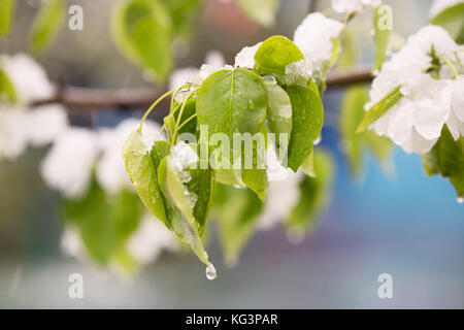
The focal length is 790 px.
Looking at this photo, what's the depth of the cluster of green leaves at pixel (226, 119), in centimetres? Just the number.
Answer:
29.3
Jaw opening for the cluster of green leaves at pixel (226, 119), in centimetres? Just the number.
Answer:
8.3
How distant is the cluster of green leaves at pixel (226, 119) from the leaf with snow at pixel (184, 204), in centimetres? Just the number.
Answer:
3.7
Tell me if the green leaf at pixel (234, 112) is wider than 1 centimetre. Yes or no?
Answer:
yes
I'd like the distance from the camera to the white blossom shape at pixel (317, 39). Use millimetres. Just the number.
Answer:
355
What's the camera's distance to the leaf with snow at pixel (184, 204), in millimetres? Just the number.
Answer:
280
